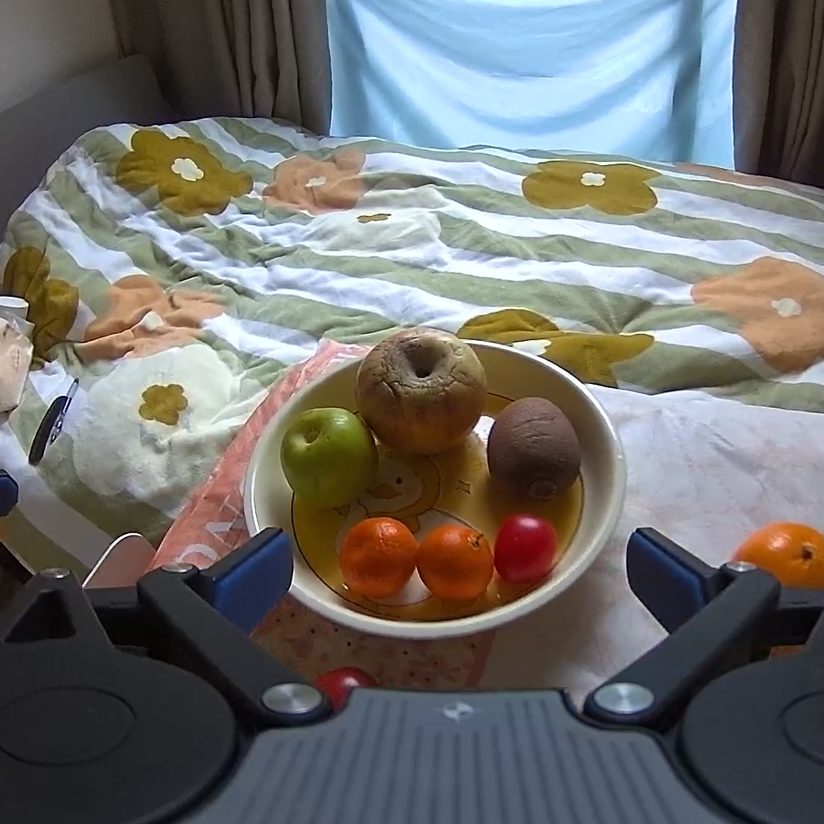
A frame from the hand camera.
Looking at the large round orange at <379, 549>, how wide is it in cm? About 3.5 centimeters across.
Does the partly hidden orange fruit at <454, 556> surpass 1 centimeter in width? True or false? true
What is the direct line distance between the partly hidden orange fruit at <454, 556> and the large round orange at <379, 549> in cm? My estimate is 3.4 centimeters.
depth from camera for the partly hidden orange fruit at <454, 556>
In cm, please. It's about 24.4 centimeters away.
